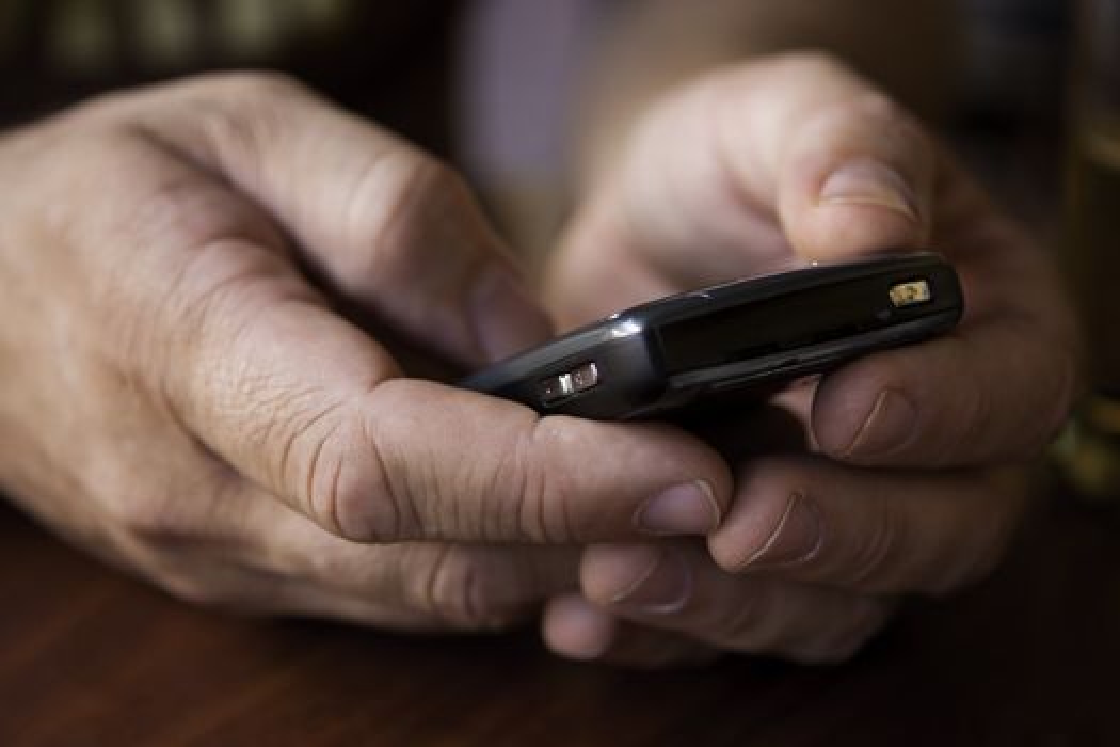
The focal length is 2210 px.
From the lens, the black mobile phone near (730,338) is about 37 centimetres away.
